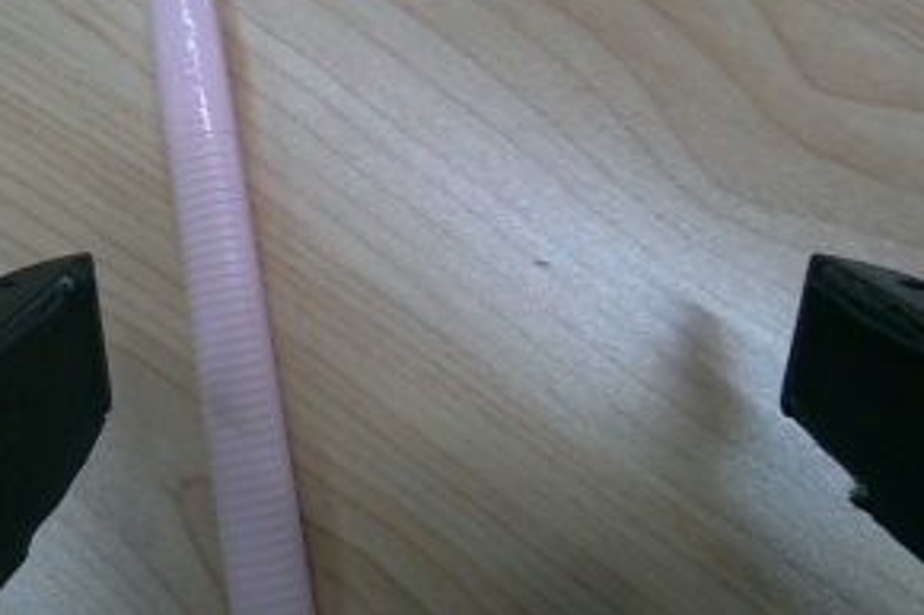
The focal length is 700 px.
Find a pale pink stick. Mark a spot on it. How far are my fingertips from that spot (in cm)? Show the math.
Where the fingertips would meet: pixel (435, 275), depth ≈ 11.2 cm
Pale pink stick: pixel (240, 387), depth ≈ 11.4 cm
Forward = object depth - fingertip depth = 11.4 - 11.2 = 0.2 cm
Right of the fingertips ≈ -3.2 cm
Down from the fingertips ≈ 1.9 cm
Total distance = sqrt(forward^2 + right^2 + down^2) = sqrt(0.2^2 + (-3.2)^2 + 1.9^2) = 3.7 cm
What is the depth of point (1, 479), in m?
0.065
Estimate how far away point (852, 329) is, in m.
0.074
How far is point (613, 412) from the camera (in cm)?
11.3
